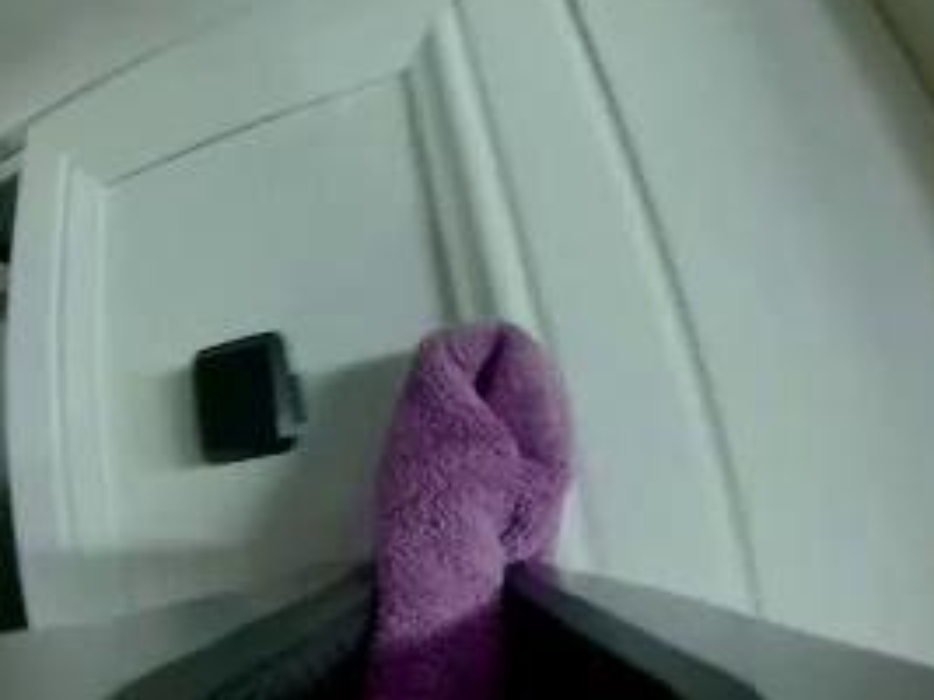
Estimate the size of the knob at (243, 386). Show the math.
True size ≈ 3.0 cm
Edges: (234, 341), (258, 461)
Size in pixels = sqrt((258 - 234)^2 + (461 - 341)^2) = 122 px
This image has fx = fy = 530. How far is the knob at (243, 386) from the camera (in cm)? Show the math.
Depth = focal length * true size / size in pixels = 530 * 3.0 / 122 = 13.0 cm
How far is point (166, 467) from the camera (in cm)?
14.1
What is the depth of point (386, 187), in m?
0.14
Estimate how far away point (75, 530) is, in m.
0.14
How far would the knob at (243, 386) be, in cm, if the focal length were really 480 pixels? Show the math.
Depth = focal length * true size / size in pixels = 480 * 3.0 / 122 = 11.8 cm
